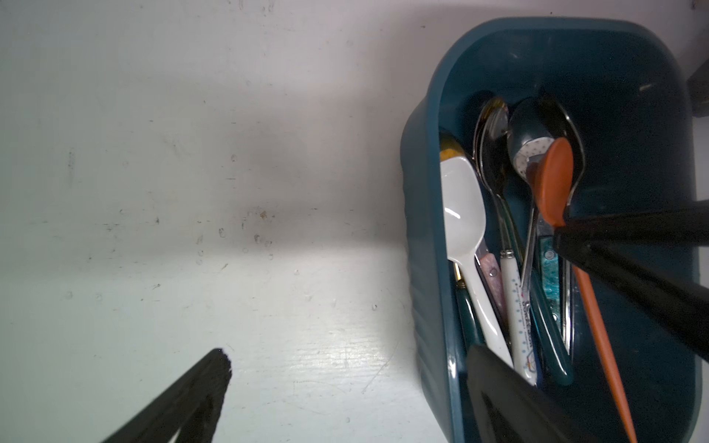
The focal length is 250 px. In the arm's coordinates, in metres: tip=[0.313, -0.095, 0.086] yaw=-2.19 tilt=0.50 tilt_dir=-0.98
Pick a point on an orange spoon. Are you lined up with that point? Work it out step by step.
Orange spoon: pixel (552, 172)
Going straight down, the gripper lands at: (329, 295)
Offset right in the image ≈ 0.130 m
Offset up in the image ≈ 0.076 m
Image right, in the arm's axes = (cos(yaw), sin(yaw)) = (cos(-2.19), sin(-2.19)) = (-0.580, -0.814)
Image up, in the arm's axes = (-sin(yaw), cos(yaw)) = (0.814, -0.580)
Move = offset right · image right + offset up · image up = 0.130 · (-0.580, -0.814) + 0.076 · (0.814, -0.580) = (-0.014, -0.150) m
Target = tip + move = (0.313, -0.095) + (-0.014, -0.150) = (0.299, -0.245) m
Distance to move = √((-0.014)² + (-0.150)²) = 0.151 m
Lined up (within 0.02 m)? 0.151 ≥ 0.02, so no
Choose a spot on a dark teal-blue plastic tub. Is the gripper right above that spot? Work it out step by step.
Dark teal-blue plastic tub: pixel (602, 63)
Going straight down, the gripper lands at: (329, 295)
Offset right in the image ≈ 0.160 m
Offset up in the image ≈ 0.139 m
Image right, in the arm's axes = (cos(yaw), sin(yaw)) = (cos(-2.19), sin(-2.19)) = (-0.580, -0.814)
Image up, in the arm's axes = (-sin(yaw), cos(yaw)) = (0.814, -0.580)
Move = offset right · image right + offset up · image up = 0.160 · (-0.580, -0.814) + 0.139 · (0.814, -0.580) = (0.020, -0.211) m
Target = tip + move = (0.313, -0.095) + (0.020, -0.211) = (0.333, -0.306) m
Distance to move = √(0.020² + (-0.211)²) = 0.212 m
Lined up (within 0.02 m)? 0.212 ≥ 0.02, so no
